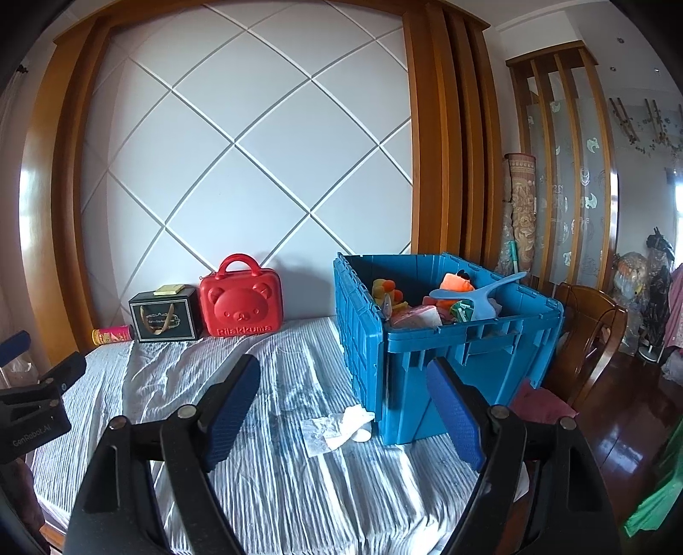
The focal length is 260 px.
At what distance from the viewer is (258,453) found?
43.1 centimetres

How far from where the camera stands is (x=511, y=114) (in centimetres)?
110.5

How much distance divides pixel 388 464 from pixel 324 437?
0.144 metres

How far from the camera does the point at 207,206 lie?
85.6cm

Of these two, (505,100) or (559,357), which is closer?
(559,357)

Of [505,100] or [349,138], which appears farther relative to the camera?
[505,100]

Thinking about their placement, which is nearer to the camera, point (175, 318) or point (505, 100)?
point (175, 318)

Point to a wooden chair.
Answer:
[593,333]

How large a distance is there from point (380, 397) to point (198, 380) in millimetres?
544

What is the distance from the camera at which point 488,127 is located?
0.919 m

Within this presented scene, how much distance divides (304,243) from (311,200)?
0.559ft

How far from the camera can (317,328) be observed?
983 millimetres

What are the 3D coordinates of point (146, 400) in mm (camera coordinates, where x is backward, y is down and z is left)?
(-513, 299, 521)

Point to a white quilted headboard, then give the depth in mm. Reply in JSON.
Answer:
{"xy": [256, 171], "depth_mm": 873}

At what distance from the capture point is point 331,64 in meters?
0.797

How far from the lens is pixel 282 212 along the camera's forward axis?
948 mm

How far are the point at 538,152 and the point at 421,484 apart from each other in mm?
1792

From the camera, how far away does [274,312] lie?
0.895 meters

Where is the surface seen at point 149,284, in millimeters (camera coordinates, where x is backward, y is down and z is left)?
(-863, -17, 780)

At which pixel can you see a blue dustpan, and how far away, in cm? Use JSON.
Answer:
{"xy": [474, 295], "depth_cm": 50.8}

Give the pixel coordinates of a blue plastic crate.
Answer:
(448, 354)

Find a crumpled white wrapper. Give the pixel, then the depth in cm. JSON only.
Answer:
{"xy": [337, 427], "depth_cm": 50.6}
